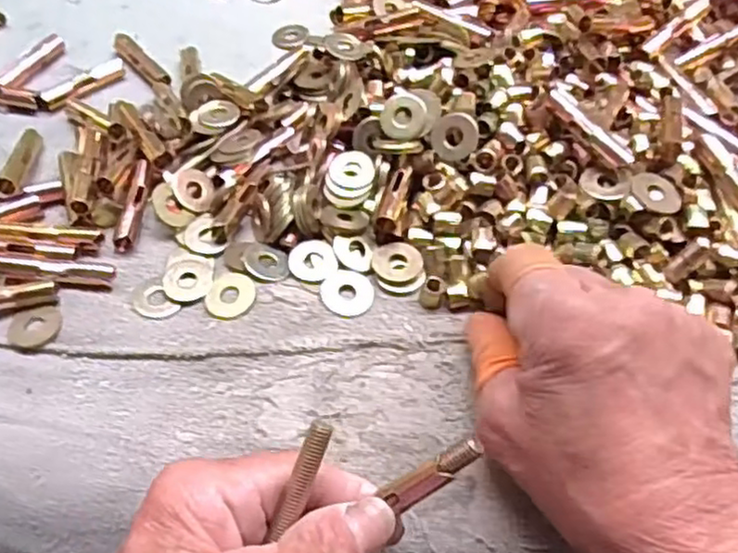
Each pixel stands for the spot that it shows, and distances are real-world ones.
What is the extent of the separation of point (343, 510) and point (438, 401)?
0.072m

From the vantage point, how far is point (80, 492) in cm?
24.4

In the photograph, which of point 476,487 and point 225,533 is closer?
point 225,533

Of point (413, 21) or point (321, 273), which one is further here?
point (413, 21)

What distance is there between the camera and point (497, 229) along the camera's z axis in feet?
1.011

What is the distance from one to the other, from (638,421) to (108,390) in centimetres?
19.0

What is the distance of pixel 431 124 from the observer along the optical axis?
32.8 centimetres

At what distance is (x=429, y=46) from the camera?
0.354 meters

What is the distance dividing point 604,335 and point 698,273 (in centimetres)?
11.7

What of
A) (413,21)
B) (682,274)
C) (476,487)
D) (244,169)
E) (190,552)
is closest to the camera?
(190,552)

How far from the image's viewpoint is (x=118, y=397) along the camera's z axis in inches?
10.43

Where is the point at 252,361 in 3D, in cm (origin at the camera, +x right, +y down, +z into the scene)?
(-4.7, 3.4, 27.7)

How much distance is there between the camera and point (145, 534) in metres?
0.190

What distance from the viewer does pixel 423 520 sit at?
0.248 meters

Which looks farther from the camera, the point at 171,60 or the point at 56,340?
the point at 171,60

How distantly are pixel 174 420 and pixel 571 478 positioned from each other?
0.144 meters

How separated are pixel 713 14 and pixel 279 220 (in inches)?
11.25

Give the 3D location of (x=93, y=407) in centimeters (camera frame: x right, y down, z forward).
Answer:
(-10.7, 5.1, 26.1)

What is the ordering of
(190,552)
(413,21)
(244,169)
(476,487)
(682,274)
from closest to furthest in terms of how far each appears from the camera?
(190,552), (476,487), (682,274), (244,169), (413,21)

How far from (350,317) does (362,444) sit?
0.186 feet

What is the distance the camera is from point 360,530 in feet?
0.688

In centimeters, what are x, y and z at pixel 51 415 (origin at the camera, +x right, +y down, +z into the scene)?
(-12.2, 5.3, 25.8)

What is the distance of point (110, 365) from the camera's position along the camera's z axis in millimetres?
273
